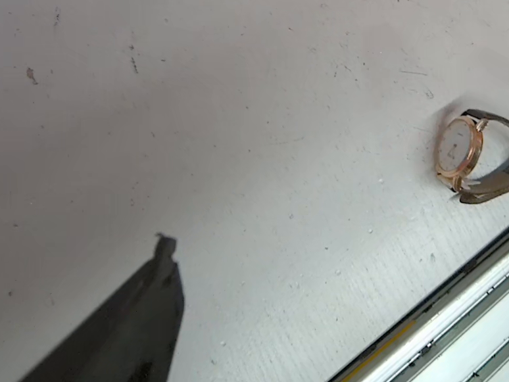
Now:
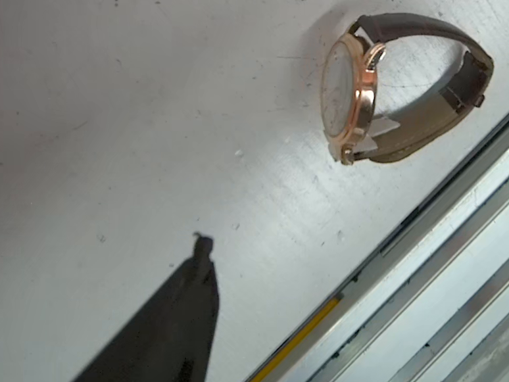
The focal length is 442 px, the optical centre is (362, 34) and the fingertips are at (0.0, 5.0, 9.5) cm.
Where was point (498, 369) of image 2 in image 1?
out of view
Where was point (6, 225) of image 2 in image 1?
[239, 191]
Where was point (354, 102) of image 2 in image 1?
[467, 154]
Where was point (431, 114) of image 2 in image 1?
[499, 180]
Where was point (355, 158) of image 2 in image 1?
[459, 190]
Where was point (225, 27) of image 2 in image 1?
[388, 102]
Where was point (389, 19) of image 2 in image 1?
[484, 112]
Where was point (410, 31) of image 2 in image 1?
[498, 119]
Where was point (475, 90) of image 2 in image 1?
out of view
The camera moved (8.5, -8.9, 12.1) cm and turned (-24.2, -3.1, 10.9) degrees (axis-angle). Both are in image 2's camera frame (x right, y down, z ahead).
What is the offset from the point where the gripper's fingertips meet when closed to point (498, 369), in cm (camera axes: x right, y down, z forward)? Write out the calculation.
Match in image 1: out of view, so can't triangulate
Depth by eye ≈ 21.2 cm
Right of the camera ≈ 6.5 cm
Down from the camera ≈ 15.1 cm
From the fingertips = (right, down, depth) − fingertips = (6.5, 15.1, 21.2) − (0.0, 5.0, 9.5) = (6.5, 10.1, 11.7) cm
Would closing now pinch that exact spot? no
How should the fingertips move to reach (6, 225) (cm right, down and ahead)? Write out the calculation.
Match in image 1: (239, 191)
Lens distortion: small
With the camera's turn undone = (239, 191) rotated by (24.2, 3.1, -10.9) degrees = (284, 15)
Shift in x = 284 − 6 = 278 px
Pixels from centre = 284 − 362 = -78 px
Depth = (focal length × move right − pixels from centre × move ahead) ÷ shift = (442 × 8.5 − (-78) × 12.1) ÷ 278 = (3757 − (-943.8)) ÷ 278 = 4700.8 ÷ 278 = 16.9 cm
Right of the camera ≈ -13.7 cm
Down from the camera ≈ 6.9 cm
From the fingertips = (right, down, depth) − fingertips = (-13.7, 6.9, 16.9) − (0.0, 5.0, 9.5) = (-13.7, 1.9, 7.4) cm
Would closing now pinch that exact spot? no
